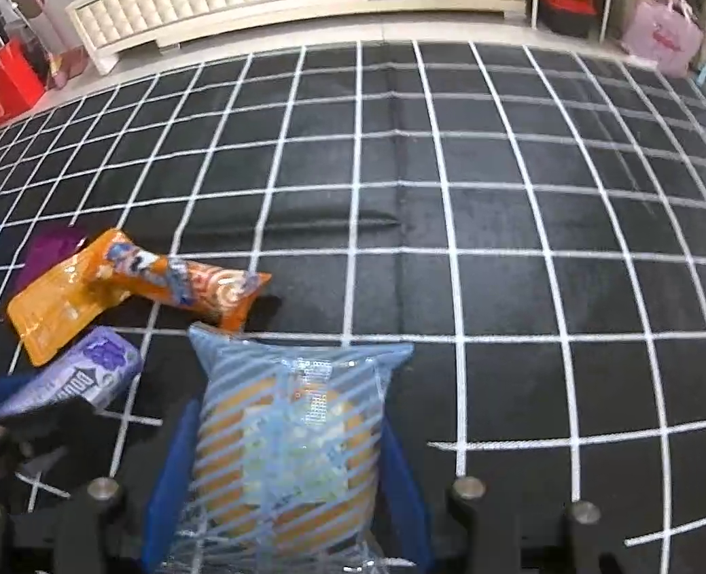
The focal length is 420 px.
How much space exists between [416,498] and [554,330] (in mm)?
133

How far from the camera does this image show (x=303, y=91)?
0.986 feet

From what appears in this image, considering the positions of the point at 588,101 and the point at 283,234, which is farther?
the point at 588,101

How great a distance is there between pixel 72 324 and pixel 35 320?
30mm

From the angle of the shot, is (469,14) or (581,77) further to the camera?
(469,14)

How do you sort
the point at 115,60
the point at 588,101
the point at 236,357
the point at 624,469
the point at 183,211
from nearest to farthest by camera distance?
the point at 236,357
the point at 624,469
the point at 183,211
the point at 588,101
the point at 115,60

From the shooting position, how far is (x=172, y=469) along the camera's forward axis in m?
0.082

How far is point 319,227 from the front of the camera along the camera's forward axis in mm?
224

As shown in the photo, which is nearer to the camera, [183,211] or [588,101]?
[183,211]

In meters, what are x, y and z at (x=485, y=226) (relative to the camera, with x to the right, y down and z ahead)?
(0.072, -0.032, 0.215)

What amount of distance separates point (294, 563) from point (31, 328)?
0.203 metres

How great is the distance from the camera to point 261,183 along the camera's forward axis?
24.8 centimetres

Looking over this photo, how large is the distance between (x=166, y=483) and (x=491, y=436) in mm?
129

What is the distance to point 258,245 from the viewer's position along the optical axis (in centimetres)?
22.2

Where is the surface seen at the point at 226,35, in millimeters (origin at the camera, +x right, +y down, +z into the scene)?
(-452, -991, 1361)

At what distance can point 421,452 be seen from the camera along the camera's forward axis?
93 mm

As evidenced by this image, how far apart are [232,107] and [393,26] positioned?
1.237 metres

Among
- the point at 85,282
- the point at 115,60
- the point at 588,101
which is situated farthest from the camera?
the point at 115,60

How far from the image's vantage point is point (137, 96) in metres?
0.345

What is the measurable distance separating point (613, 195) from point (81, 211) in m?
0.368

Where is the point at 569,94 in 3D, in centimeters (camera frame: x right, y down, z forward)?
(17.9, -15.2, 27.7)

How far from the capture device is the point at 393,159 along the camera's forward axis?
248 mm

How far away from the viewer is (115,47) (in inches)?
51.62
